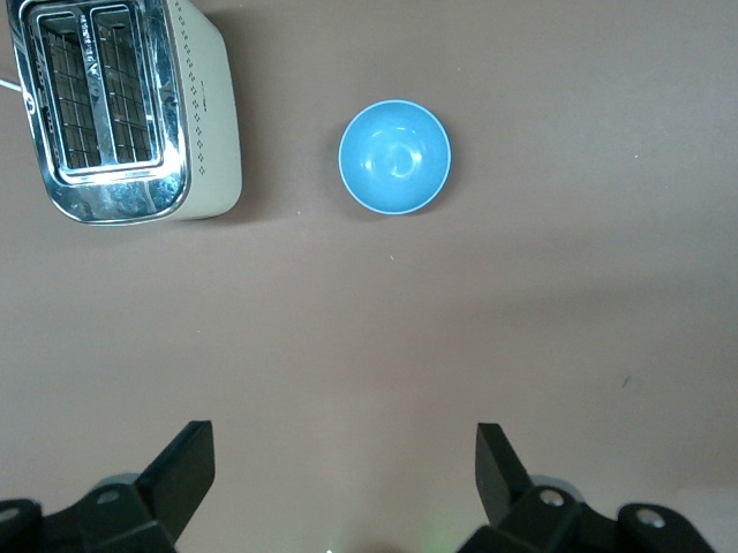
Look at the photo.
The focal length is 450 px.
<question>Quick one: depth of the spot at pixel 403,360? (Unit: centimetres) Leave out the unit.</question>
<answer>63.0</answer>
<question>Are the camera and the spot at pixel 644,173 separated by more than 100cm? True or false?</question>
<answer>False</answer>
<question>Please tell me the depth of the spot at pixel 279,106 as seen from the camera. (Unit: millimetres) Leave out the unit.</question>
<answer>585</answer>
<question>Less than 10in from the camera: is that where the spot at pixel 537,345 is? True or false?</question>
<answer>False</answer>
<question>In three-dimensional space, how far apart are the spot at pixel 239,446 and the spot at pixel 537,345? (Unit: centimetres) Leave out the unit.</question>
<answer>45.9</answer>
